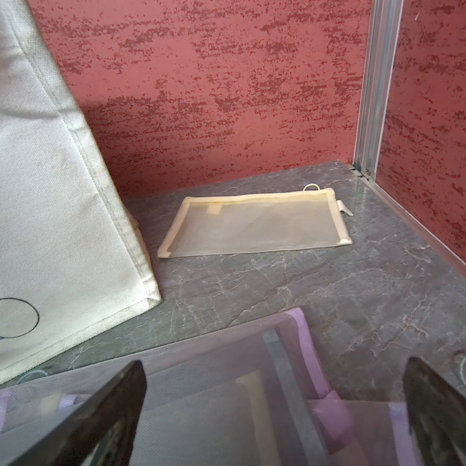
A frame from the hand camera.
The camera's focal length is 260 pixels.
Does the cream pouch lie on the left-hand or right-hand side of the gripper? left
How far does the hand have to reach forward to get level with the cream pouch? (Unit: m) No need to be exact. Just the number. 0.25
